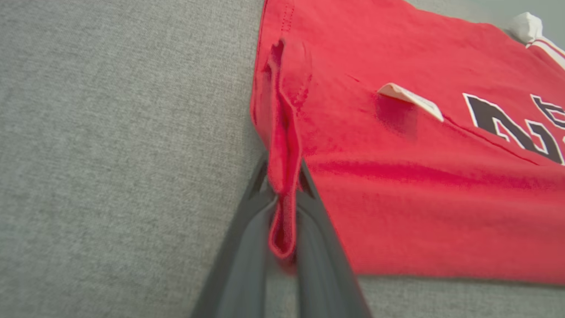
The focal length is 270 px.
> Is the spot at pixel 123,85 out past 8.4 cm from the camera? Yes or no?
Yes.
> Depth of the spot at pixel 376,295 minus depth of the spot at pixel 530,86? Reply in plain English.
Estimated -11.1 cm.
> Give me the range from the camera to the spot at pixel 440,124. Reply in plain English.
About 16.4 cm.
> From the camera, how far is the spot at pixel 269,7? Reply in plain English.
Roughly 16.9 cm from the viewpoint.
